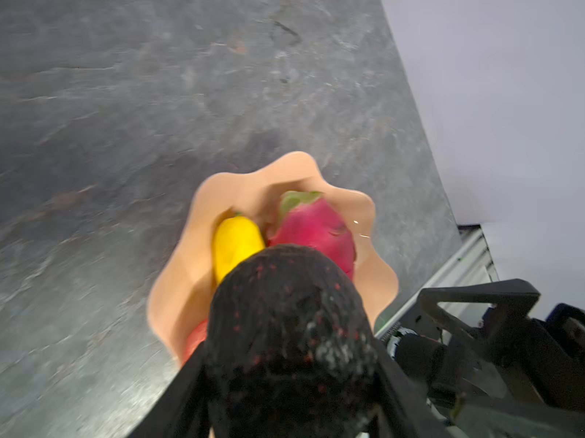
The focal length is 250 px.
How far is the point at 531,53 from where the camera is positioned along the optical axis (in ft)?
1.224

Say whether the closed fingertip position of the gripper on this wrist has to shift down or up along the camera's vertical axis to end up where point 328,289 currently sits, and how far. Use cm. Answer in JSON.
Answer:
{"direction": "up", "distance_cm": 3.2}

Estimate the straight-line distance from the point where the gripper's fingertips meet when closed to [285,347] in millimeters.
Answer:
42

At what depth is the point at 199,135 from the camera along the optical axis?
0.266 meters

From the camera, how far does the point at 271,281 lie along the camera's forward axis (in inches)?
2.62

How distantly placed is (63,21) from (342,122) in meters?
0.328

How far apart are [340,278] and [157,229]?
220mm

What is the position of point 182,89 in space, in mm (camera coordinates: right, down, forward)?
(-120, -132, 261)

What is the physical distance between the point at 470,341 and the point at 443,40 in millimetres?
454

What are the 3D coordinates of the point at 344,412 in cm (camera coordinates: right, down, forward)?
(1.3, 4.5, 6.3)

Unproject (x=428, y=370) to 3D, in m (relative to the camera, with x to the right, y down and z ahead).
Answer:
(0.164, 0.172, 0.308)

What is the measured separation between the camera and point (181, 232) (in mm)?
248

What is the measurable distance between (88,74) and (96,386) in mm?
263

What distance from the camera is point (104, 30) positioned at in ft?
0.754

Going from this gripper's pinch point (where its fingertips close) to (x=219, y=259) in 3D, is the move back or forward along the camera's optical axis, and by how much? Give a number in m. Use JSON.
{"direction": "forward", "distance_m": 0.125}

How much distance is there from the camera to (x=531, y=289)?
0.617ft

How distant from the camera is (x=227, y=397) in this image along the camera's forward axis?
5.9 centimetres

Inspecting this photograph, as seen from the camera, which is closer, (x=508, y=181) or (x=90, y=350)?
(x=90, y=350)

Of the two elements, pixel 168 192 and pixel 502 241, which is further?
pixel 502 241

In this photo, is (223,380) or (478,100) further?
(478,100)

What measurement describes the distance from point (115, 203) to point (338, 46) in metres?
0.371

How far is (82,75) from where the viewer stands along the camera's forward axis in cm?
21.8

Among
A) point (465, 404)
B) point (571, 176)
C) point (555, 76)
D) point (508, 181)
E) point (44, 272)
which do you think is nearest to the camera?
point (465, 404)

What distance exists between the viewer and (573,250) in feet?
1.409

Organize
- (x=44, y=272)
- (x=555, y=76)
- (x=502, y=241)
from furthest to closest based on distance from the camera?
(x=502, y=241)
(x=555, y=76)
(x=44, y=272)

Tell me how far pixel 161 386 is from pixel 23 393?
0.099m

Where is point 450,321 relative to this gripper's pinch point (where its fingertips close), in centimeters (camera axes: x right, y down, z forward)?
(13.0, 2.7, 10.9)
